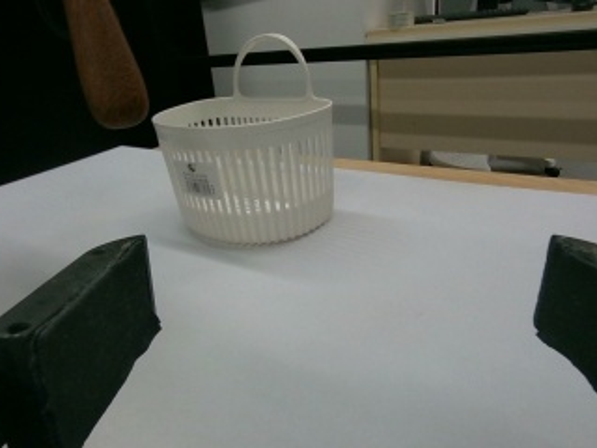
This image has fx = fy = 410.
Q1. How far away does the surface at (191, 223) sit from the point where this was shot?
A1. Close to 36cm.

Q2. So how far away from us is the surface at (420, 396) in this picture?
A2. I'd estimate 19cm.

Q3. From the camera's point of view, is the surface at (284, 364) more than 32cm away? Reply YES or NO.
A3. NO

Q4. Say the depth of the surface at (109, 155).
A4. Depth: 66cm.

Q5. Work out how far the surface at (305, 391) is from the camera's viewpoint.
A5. About 20cm.

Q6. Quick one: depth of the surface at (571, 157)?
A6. Its depth is about 126cm.

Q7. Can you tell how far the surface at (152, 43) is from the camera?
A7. It's 139cm away.

